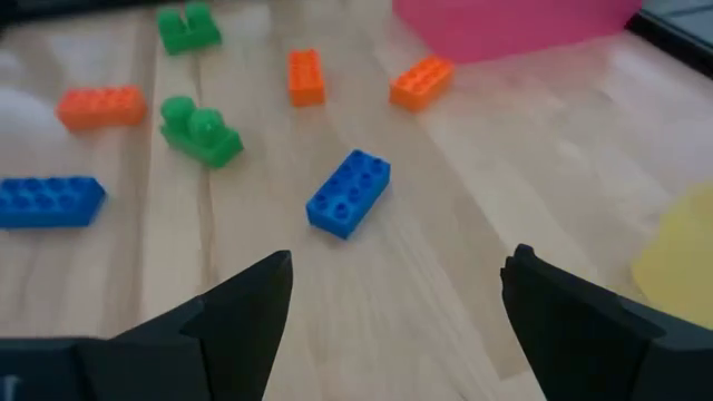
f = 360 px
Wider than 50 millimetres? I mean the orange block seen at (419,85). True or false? False
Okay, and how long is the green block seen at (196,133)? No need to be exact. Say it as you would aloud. Sixty-three millimetres
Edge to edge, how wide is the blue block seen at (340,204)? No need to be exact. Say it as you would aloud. Thirty-four millimetres
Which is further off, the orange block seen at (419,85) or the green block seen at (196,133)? The orange block
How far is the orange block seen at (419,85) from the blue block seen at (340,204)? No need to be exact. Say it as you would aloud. One hundred forty-nine millimetres
